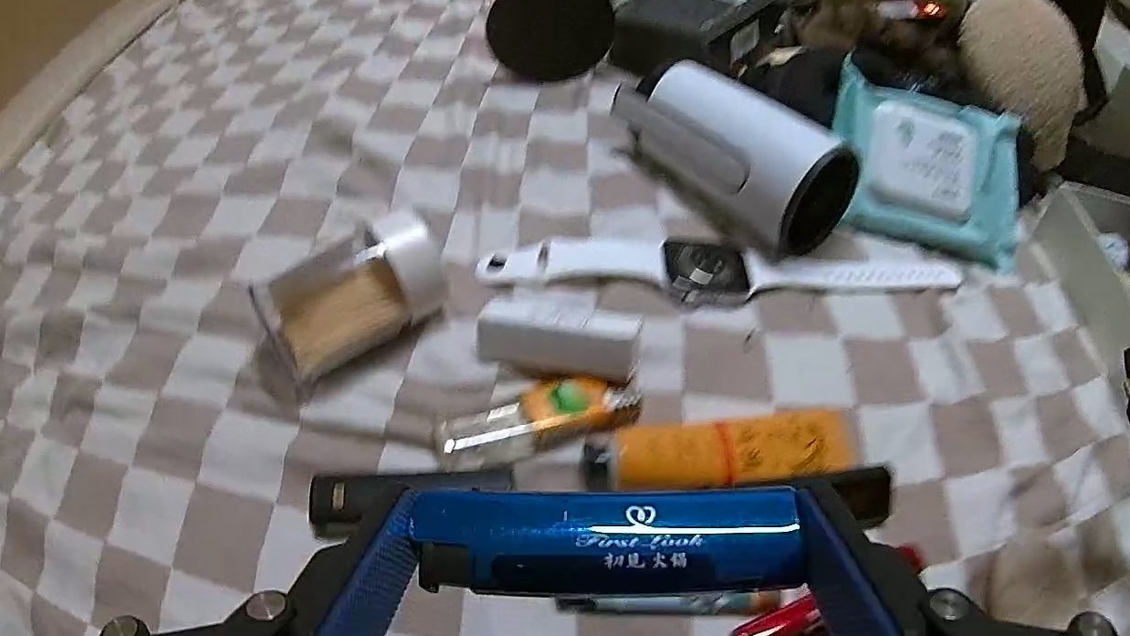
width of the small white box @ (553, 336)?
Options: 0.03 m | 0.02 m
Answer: 0.03 m
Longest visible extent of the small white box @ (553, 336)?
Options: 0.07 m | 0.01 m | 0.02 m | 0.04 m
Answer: 0.07 m
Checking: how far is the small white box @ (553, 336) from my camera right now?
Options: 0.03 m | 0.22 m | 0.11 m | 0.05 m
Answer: 0.22 m
